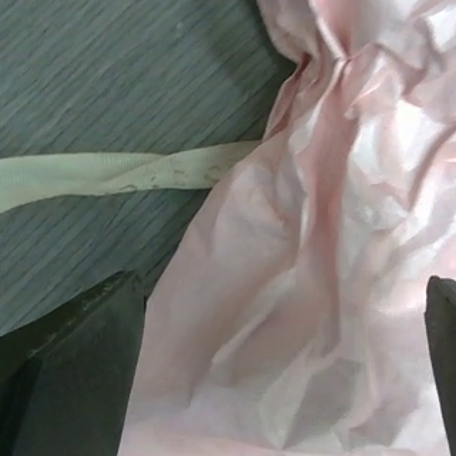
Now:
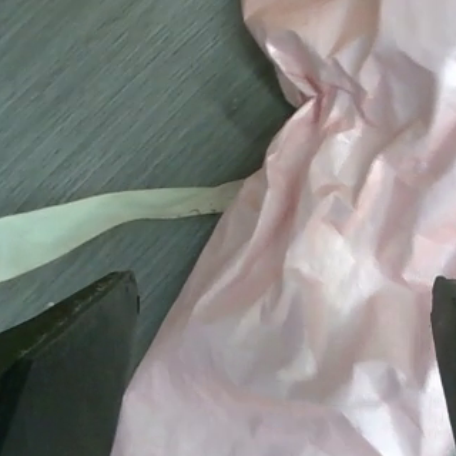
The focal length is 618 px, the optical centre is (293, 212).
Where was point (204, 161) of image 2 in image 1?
[134, 108]
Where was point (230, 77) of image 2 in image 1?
out of view
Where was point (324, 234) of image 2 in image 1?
moved
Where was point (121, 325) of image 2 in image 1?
on the gripper
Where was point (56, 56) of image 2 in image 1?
out of view
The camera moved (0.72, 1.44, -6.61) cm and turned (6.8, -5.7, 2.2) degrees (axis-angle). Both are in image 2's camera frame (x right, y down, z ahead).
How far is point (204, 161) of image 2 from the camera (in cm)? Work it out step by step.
Same point in image 1: (134, 108)
Lens distortion: small
With the camera's turn undone = (134, 108) rotated by (-6.8, 5.7, -2.2) degrees = (197, 188)
Shift in y = 188 − 161 = 27 px
Pixels from centre = 188 − 212 = -24 px
Depth = (focal length × move down − pixels from centre × move ahead) / shift = (618 × 1.44 − (-24) × (-6.61)) / 27 = (889.92 − 158.64) / 27 = 731.28 / 27 = 27.1 cm
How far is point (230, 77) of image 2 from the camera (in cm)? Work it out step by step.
Same point in image 1: out of view, so can't triangulate
Depth ≈ 27.2 cm
